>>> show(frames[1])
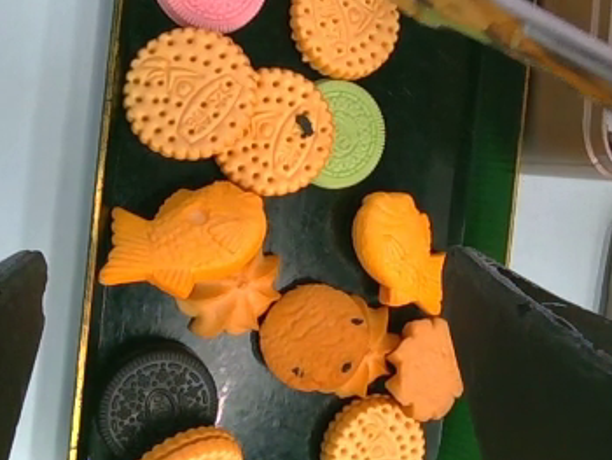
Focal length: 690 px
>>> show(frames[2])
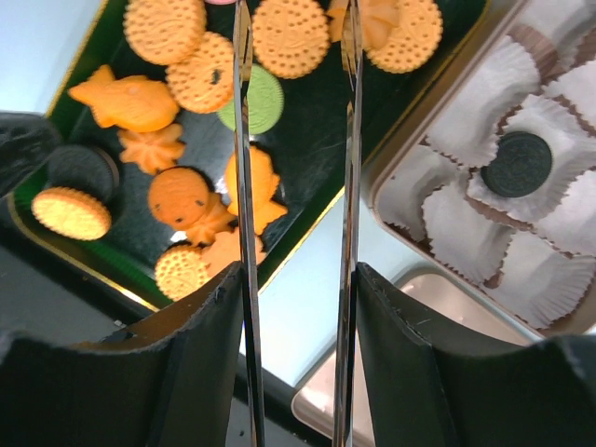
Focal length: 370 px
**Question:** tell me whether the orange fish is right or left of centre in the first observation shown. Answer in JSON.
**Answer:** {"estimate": "left"}

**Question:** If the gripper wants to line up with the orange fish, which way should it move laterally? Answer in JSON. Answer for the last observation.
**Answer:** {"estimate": "left"}

